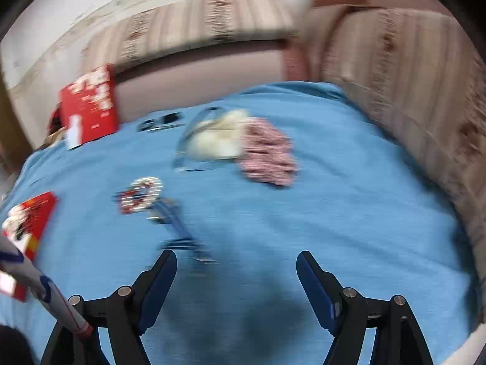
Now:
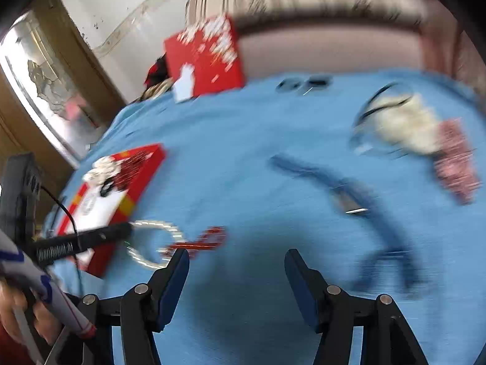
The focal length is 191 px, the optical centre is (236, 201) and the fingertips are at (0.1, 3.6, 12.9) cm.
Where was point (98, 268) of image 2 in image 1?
[21, 294]
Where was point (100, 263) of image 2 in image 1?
[22, 290]
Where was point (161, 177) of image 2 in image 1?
[54, 218]
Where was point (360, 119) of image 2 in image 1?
[180, 145]
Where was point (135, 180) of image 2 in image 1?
[37, 223]
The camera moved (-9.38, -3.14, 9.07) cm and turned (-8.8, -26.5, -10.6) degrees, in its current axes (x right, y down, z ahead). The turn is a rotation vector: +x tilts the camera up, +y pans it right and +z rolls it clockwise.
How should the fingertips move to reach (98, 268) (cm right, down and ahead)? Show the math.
In image 1: (21, 294)
Lens distortion: too large to triangulate
Depth ≈ 21.5 cm
Right of the camera ≈ -20.5 cm
Down from the camera ≈ 9.8 cm
From the fingertips = (right, down, depth) - fingertips = (-20.5, 9.8, 21.5) - (0.1, 3.6, 12.9) = (-20.6, 6.2, 8.6) cm
Would the fingertips close on that exact spot? no
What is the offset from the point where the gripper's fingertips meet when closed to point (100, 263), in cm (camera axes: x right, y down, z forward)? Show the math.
In image 1: (22, 290)
Lens distortion: too large to triangulate
Depth ≈ 22.0 cm
Right of the camera ≈ -20.2 cm
Down from the camera ≈ 9.2 cm
From the fingertips = (right, down, depth) - fingertips = (-20.2, 9.2, 22.0) - (0.1, 3.6, 12.9) = (-20.3, 5.6, 9.1) cm
Would the fingertips close on that exact spot? no
